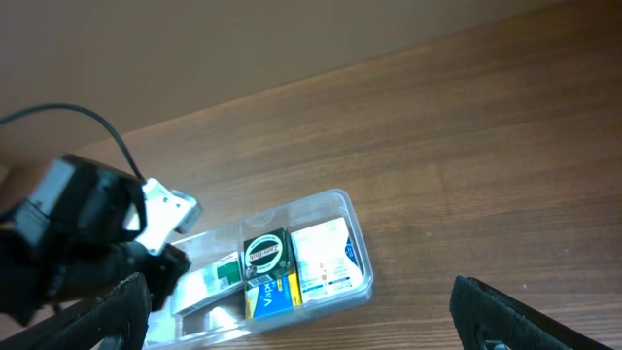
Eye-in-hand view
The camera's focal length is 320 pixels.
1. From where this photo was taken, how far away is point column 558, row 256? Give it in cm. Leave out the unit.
37
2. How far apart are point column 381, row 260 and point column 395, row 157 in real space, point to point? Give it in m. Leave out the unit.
0.17
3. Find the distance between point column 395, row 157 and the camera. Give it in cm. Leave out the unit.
52
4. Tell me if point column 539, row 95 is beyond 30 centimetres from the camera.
yes
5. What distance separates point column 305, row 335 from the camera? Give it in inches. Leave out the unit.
16
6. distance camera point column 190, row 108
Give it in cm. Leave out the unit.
76
